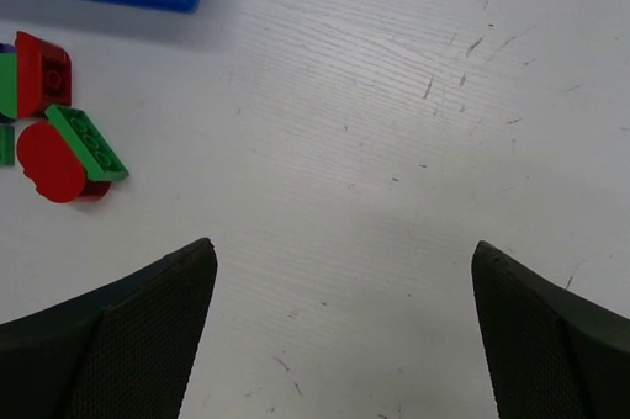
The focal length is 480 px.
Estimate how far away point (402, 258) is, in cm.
35.0
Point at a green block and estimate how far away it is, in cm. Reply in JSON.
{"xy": [73, 123], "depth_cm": 35.3}
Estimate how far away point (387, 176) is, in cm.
34.9
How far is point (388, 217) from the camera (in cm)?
35.0
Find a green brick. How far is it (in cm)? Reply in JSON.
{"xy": [5, 62], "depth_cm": 34.6}
